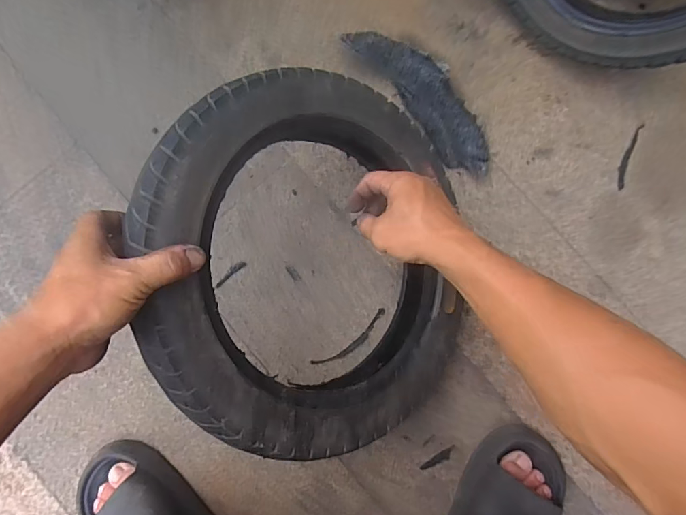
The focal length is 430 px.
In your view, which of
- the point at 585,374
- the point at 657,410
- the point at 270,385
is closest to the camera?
the point at 657,410

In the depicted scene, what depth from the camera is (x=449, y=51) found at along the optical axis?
583mm

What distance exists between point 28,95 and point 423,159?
1.768 ft

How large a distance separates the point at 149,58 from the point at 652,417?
0.667 meters

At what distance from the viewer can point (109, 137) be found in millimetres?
582

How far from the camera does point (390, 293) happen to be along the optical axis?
556mm

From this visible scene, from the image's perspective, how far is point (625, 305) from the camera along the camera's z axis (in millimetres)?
554

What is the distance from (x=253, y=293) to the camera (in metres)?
0.562

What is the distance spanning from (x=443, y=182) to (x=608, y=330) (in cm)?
27.5

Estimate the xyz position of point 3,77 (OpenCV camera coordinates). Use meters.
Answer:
(-0.464, -0.246, 0.593)

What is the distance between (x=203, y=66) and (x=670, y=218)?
0.639 metres

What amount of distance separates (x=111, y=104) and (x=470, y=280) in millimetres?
535

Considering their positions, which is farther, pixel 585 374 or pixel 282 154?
pixel 282 154

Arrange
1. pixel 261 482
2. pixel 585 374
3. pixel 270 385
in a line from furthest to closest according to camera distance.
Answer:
pixel 261 482
pixel 270 385
pixel 585 374

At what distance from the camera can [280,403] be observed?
36.8cm

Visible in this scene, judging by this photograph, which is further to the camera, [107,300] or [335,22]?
[335,22]

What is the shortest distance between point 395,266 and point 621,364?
0.333 m

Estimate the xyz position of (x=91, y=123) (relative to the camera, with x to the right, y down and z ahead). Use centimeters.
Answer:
(-33.8, -18.0, 58.5)

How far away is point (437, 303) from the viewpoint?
1.583 feet

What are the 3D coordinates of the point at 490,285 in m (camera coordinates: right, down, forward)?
(0.106, 0.020, 0.312)

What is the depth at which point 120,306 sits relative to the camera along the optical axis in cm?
28.1

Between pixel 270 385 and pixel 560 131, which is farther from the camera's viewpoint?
pixel 560 131

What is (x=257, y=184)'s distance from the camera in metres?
0.575
